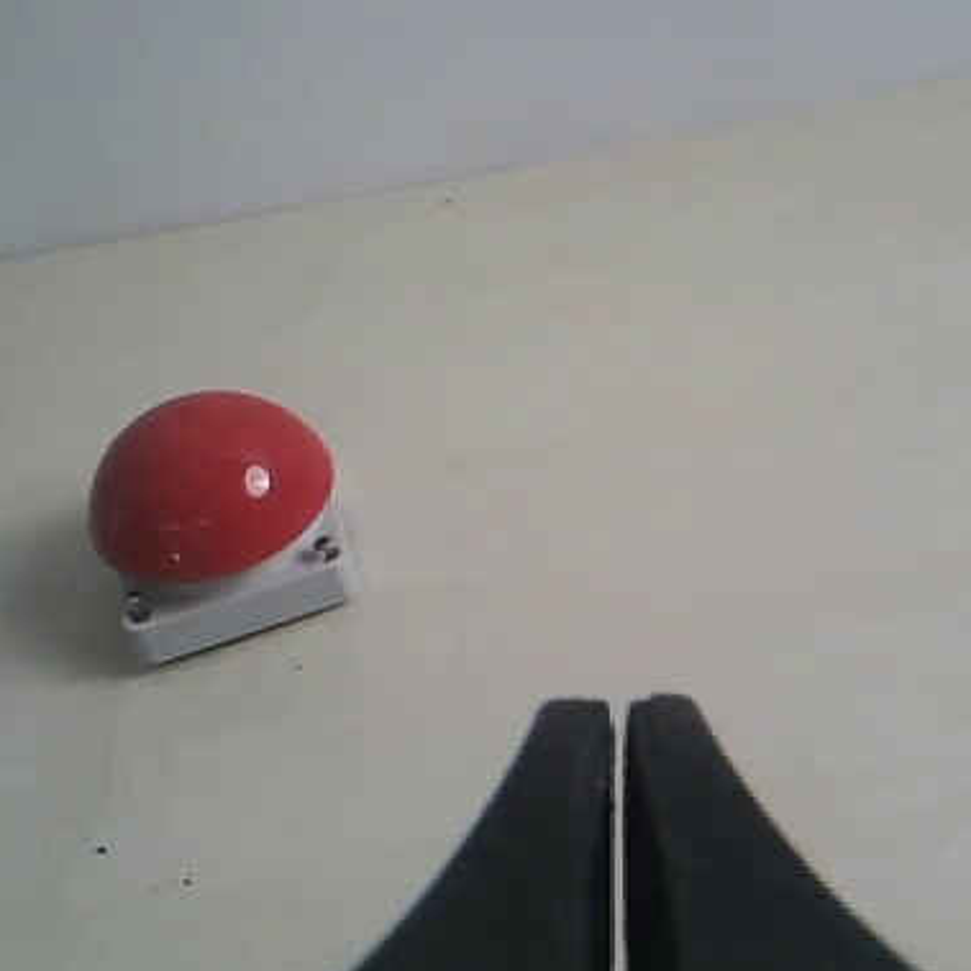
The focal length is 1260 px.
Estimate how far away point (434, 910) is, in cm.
8.0
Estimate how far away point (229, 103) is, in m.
0.663
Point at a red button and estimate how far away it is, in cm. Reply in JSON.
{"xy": [213, 477], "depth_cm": 44.5}
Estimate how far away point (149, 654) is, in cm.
46.0
